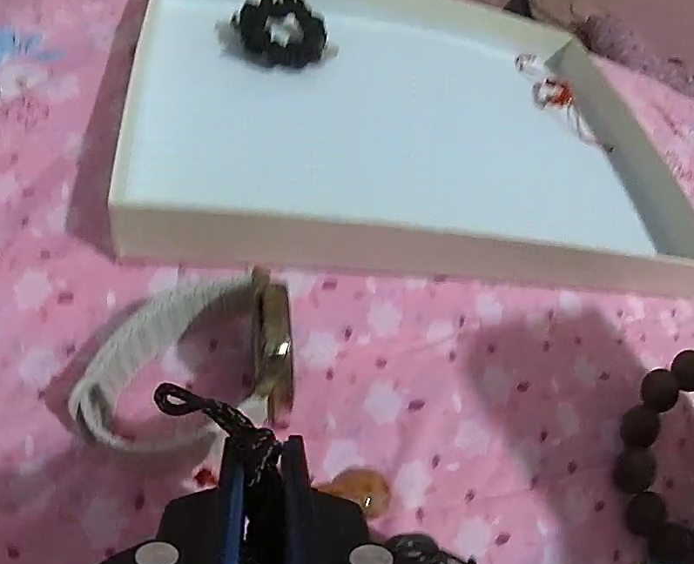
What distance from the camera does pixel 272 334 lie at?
0.157 m

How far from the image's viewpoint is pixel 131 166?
22.4cm

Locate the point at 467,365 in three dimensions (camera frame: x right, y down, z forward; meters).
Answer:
(0.050, 0.033, 0.214)

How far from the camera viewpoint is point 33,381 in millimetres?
159

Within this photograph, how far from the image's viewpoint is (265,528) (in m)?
0.104

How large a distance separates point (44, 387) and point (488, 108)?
1.009ft

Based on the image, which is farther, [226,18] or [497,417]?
[226,18]

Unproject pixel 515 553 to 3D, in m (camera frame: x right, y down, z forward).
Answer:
(0.065, 0.097, 0.172)

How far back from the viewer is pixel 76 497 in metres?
0.142

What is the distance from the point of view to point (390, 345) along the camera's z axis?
21.0 cm

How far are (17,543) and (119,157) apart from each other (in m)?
0.141

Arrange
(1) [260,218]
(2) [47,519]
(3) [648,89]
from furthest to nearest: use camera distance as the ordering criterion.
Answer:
(3) [648,89] → (1) [260,218] → (2) [47,519]

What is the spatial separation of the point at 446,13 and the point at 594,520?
35.0 cm

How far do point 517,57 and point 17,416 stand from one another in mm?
425

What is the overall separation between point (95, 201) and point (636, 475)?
260 mm

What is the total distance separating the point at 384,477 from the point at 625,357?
0.149 m

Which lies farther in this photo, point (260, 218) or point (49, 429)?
point (260, 218)

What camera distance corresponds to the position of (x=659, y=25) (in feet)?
4.072

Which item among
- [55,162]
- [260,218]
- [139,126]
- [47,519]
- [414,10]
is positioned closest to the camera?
[47,519]

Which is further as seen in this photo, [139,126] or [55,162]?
[139,126]

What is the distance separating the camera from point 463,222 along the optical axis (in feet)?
0.864

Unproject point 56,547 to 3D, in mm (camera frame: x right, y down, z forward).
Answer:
(-86, 81, 131)

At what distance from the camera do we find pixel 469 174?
28.8cm
